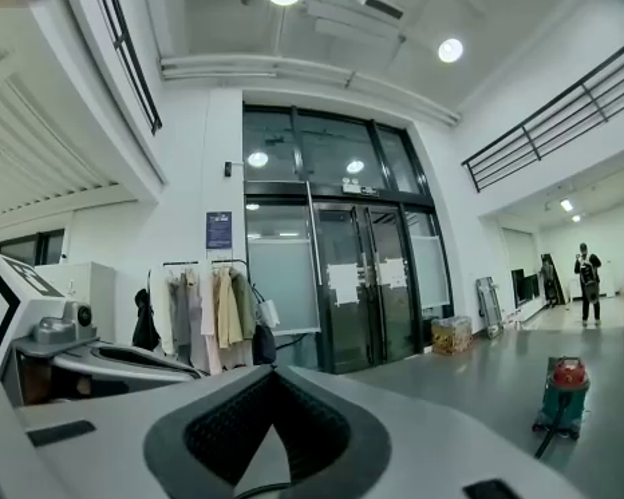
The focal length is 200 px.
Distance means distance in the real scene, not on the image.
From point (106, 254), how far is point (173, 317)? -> About 1.31 meters, straight-line.
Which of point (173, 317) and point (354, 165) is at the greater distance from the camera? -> Point (354, 165), it's more distant.
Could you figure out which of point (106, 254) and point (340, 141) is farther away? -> It's point (340, 141).
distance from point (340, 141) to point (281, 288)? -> ~2.93 meters
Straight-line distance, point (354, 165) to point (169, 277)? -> Approximately 3.41 meters.
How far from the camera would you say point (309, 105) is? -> Around 3.41 meters.
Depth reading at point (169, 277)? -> About 1.60 meters.
